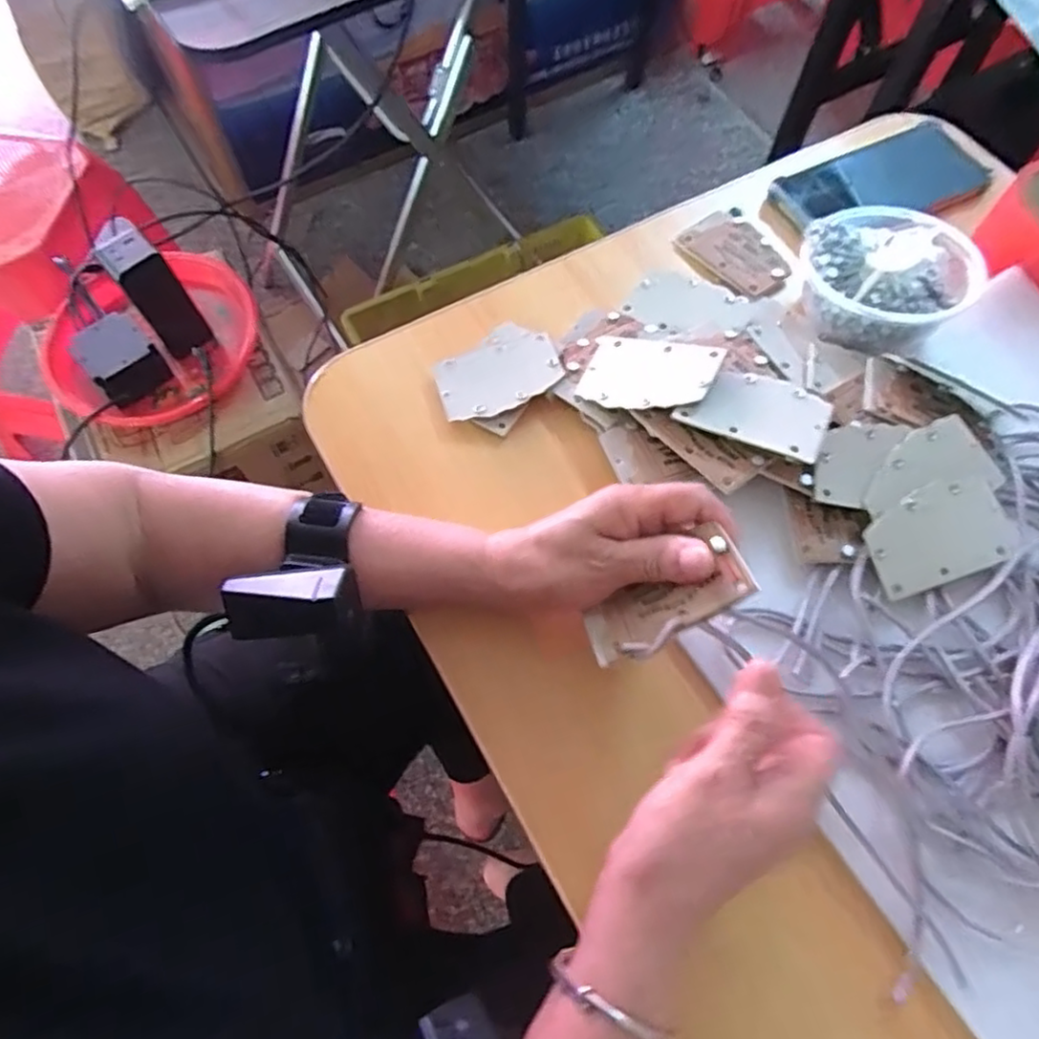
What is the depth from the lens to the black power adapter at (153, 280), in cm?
73.6
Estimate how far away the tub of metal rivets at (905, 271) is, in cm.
44.8
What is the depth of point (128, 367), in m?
0.71
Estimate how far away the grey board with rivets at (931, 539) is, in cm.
39.2
